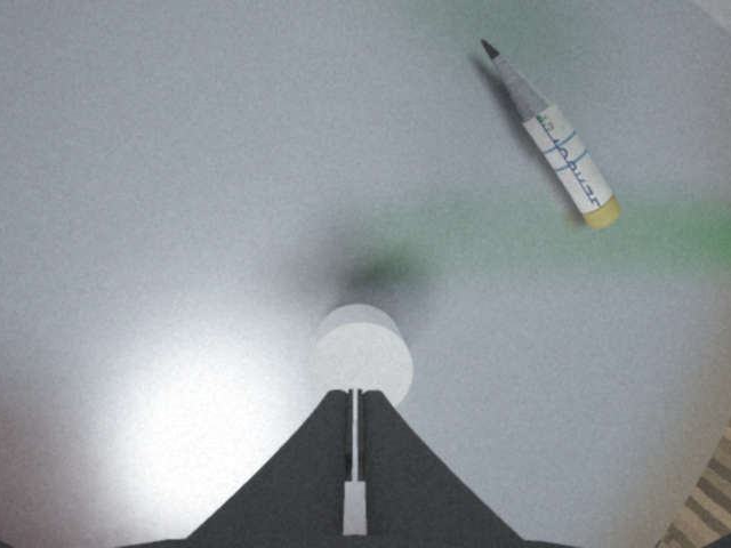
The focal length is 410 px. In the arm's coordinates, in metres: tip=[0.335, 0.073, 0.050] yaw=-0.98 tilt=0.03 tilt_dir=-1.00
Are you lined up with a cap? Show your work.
Cap: pixel (360, 355)
Where the gripper would land: (352, 356)
Error right in the image ≈ 0.003 m
Error up in the image ≈ 0.001 m
Image right, in the arm's axes = (cos(yaw), sin(yaw)) = (cos(-0.98), sin(-0.98)) = (0.557, -0.830)
Image up, in the arm's axes = (-sin(yaw), cos(yaw)) = (0.830, 0.557)
Move = error right × image right + error up × image up = 0.003 × (0.557, -0.830) + 0.001 × (0.830, 0.557) = (0.003, -0.002) m
New position = tip + move = (0.335, 0.073) + (0.003, -0.002) = (0.338, 0.071) m
Length of the move = √(0.003² + (-0.002)²) = 0.004 m
Lined up (within 0.02 m)? 0.004 < 0.02, so yes
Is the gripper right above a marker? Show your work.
Marker: pixel (559, 145)
Where the gripper would land: (352, 356)
Error right in the image ≈ 0.088 m
Error up in the image ≈ 0.084 m
Image right, in the arm's axes = (cos(yaw), sin(yaw)) = (cos(-0.98), sin(-0.98)) = (0.557, -0.830)
Image up, in the arm's axes = (-sin(yaw), cos(yaw)) = (0.830, 0.557)
Move = error right × image right + error up × image up = 0.088 × (0.557, -0.830) + 0.084 × (0.830, 0.557) = (0.119, -0.026) m
New position = tip + move = (0.335, 0.073) + (0.119, -0.026) = (0.454, 0.047) m
Length of the move = √(0.119² + (-0.026)²) = 0.122 m
Lined up (within 0.02 m)? 0.122 ≥ 0.02, so no
